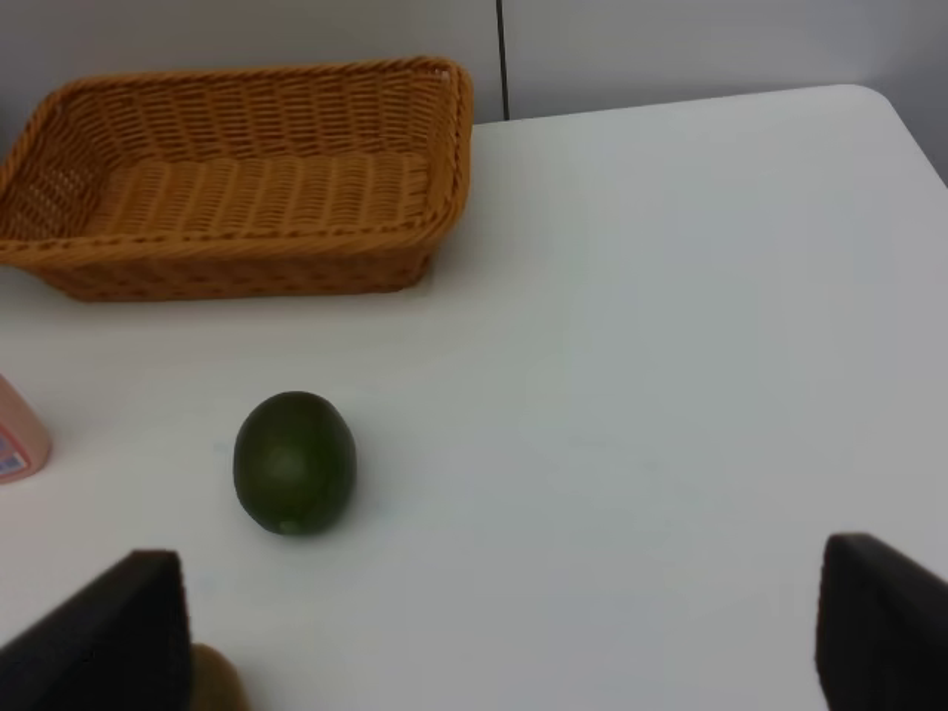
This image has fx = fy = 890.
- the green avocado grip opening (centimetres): 5.7
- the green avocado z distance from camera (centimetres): 40.8
